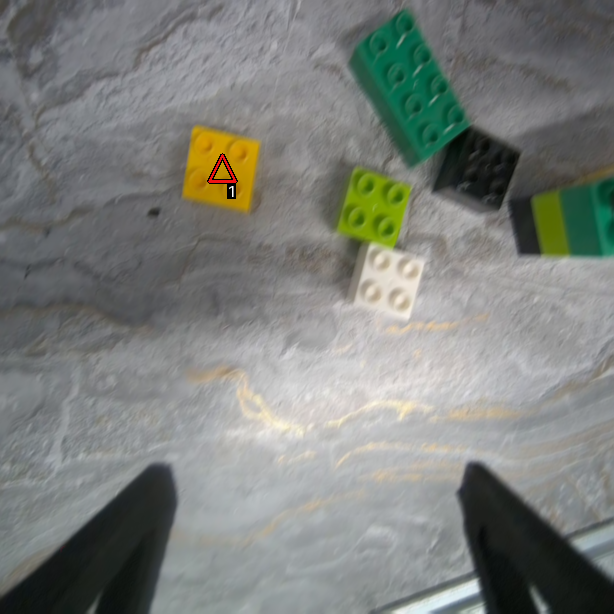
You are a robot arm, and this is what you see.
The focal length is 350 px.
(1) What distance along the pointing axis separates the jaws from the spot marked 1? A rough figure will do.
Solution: ~4 inches
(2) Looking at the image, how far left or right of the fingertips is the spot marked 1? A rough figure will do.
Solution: left by 2 inches
